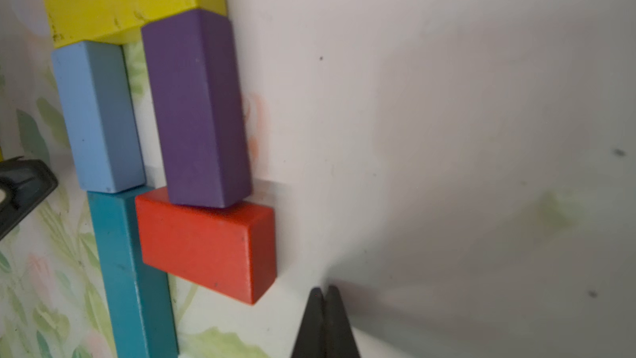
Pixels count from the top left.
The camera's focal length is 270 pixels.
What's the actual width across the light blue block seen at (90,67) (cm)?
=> 3.3
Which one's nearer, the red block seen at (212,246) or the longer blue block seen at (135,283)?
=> red block
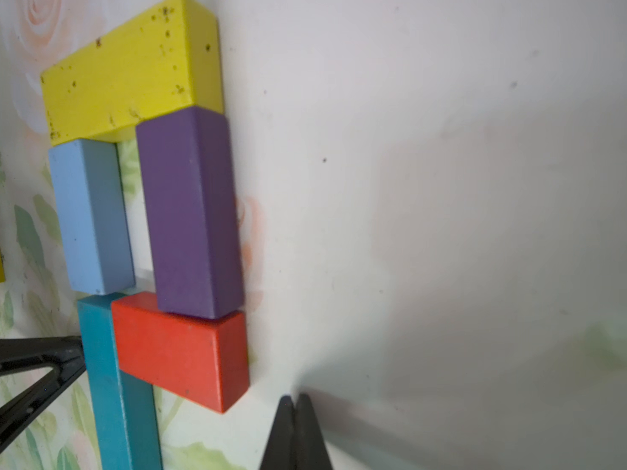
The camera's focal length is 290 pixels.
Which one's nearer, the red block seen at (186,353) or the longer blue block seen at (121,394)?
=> red block
